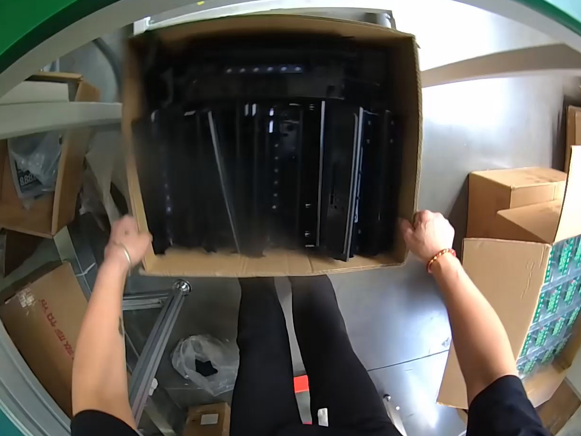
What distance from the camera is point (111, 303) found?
0.31 m

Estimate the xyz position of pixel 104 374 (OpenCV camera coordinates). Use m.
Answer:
(-0.212, 0.167, 0.243)

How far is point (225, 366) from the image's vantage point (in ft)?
3.39

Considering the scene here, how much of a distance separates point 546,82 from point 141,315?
6.681 feet

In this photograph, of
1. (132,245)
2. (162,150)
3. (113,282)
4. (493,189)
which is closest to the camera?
(113,282)

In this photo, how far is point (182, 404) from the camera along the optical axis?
48.69 inches

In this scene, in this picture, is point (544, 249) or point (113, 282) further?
point (544, 249)

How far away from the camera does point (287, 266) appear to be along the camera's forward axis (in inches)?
19.24

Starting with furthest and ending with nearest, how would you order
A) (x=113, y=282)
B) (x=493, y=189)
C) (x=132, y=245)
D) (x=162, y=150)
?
(x=493, y=189)
(x=162, y=150)
(x=132, y=245)
(x=113, y=282)

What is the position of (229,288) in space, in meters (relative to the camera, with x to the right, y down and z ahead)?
(-0.220, 0.248, 1.014)

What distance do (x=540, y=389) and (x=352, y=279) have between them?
3.430 ft

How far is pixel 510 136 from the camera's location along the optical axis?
0.91 meters

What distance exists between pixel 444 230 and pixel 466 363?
0.21 meters

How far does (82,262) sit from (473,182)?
4.619 ft

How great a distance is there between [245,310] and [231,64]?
1.831ft

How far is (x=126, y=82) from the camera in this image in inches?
14.94

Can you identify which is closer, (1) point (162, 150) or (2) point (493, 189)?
(1) point (162, 150)

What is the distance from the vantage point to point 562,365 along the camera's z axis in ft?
2.25

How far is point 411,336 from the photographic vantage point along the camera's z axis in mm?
1199

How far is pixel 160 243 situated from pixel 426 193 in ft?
2.78

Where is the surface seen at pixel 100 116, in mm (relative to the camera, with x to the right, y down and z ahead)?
(-360, -201, 446)

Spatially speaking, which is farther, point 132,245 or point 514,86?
point 514,86

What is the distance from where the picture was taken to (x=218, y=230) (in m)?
0.50
